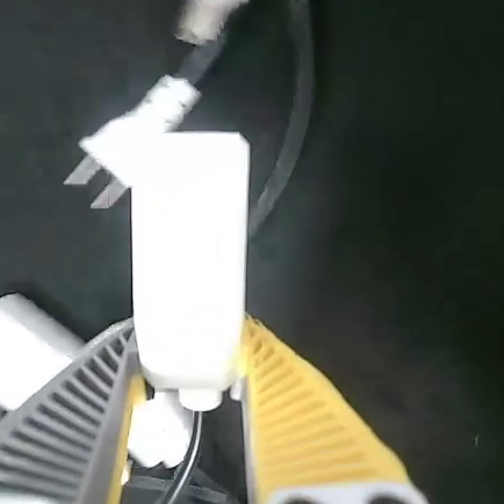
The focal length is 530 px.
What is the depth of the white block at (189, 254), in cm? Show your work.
Actual span ≈ 5.7 cm
Edges: (189, 132), (189, 390)
Span in the image = 390 - 132 = 258 px
Depth = focal length × actual span / span in the image = 530 × 5.7 / 258 = 11.7 cm
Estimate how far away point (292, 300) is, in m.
0.204
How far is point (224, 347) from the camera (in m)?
0.117
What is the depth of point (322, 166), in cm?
18.9
